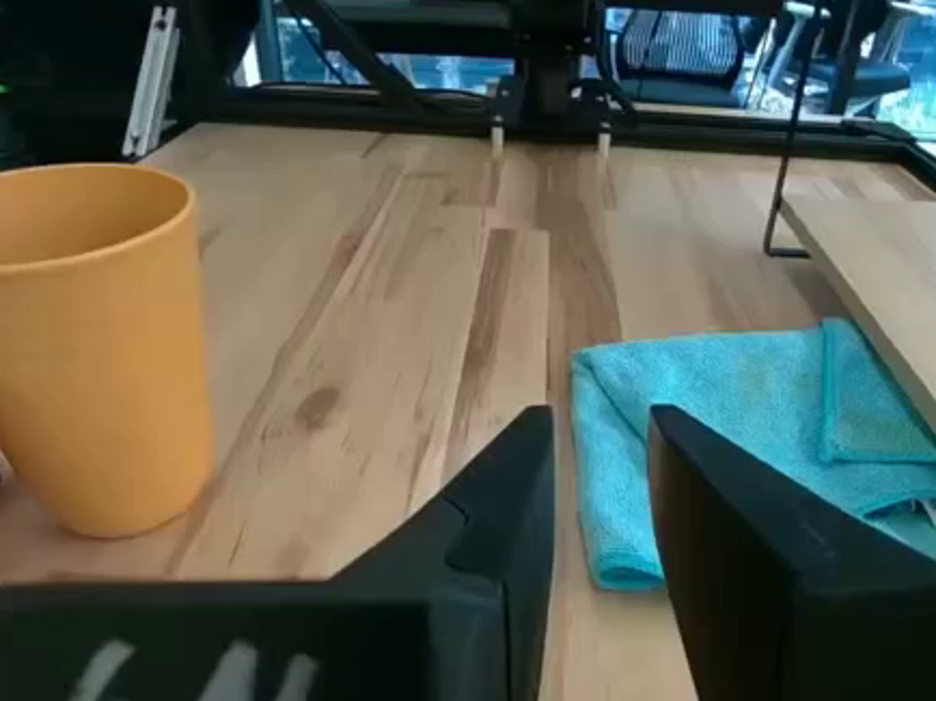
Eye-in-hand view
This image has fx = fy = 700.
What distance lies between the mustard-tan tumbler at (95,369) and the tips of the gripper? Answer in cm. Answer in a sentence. The mustard-tan tumbler is located 18 centimeters from the end effector's fingertips.
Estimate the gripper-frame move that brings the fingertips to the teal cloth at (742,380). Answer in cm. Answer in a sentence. Using the gripper's own axes, the move from the fingertips to the teal cloth at (742,380) is 9 centimeters to the right, 10 centimeters down and 22 centimeters forward.
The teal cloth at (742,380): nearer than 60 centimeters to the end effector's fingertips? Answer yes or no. yes
